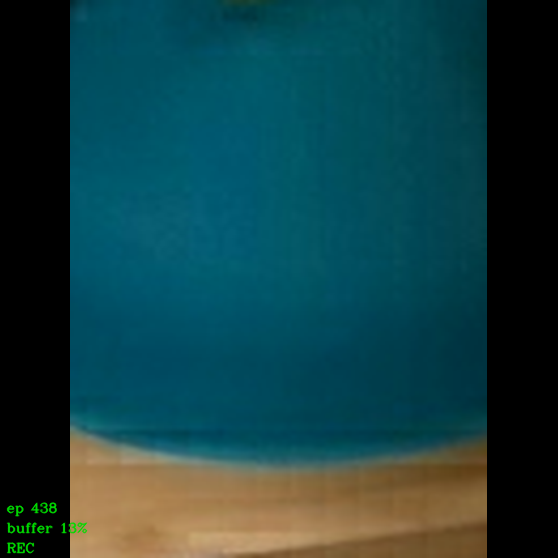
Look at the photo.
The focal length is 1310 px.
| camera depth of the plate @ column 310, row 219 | 27.4 centimeters |
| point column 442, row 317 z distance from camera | 26.1 centimeters |
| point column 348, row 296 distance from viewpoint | 26.7 centimeters |
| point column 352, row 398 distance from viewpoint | 25.2 centimeters |
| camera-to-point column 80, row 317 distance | 26.4 centimeters |
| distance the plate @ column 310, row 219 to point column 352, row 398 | 4.2 centimeters |
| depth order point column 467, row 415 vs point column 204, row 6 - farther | point column 204, row 6 |
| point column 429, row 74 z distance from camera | 28.1 centimeters |
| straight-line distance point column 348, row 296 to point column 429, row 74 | 5.0 centimeters |
